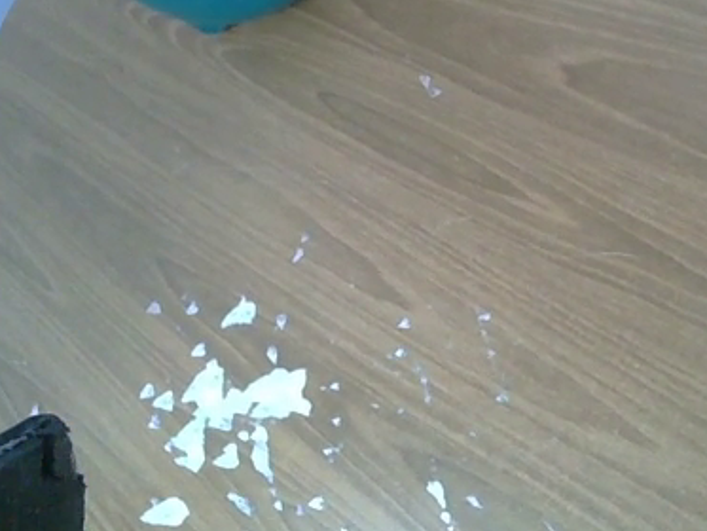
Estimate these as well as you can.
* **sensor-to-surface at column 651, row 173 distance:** 333 millimetres
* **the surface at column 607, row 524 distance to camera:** 317 millimetres
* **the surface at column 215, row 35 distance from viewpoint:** 522 millimetres
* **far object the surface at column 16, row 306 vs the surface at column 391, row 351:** the surface at column 16, row 306
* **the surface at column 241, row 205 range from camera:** 473 millimetres
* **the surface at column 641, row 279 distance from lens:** 327 millimetres
